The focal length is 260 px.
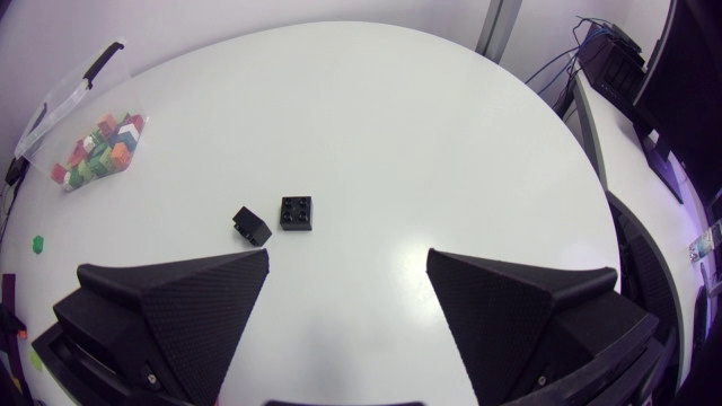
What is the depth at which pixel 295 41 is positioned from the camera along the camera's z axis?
1.613ft

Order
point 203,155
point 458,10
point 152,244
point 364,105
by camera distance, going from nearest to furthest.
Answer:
point 152,244 < point 203,155 < point 364,105 < point 458,10

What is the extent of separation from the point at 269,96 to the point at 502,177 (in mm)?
375

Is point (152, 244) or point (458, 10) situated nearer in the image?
point (152, 244)

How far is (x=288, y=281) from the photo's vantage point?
23.9cm

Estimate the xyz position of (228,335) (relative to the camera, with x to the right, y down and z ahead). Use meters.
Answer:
(-0.044, 0.052, 0.074)

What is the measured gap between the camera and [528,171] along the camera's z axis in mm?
314

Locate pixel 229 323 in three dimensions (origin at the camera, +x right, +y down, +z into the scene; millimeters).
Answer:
(-43, 48, 76)

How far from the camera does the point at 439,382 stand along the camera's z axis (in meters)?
0.184

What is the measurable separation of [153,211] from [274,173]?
0.603ft

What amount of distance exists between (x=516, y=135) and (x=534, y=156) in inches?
1.80

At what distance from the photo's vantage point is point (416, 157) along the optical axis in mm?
321

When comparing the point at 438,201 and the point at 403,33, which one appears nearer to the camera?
the point at 438,201

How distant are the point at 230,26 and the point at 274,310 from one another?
659 mm

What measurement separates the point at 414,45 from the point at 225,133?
0.425 meters

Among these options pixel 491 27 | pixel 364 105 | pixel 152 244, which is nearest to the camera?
pixel 152 244

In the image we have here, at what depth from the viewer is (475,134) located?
1.140 feet

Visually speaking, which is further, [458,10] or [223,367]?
[458,10]

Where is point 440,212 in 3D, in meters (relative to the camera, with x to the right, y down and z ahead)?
(0.102, 0.026, 0.281)

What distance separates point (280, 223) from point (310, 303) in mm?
86

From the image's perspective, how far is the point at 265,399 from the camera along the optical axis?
6.83 inches

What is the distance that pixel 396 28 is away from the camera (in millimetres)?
536

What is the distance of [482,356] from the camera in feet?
0.215
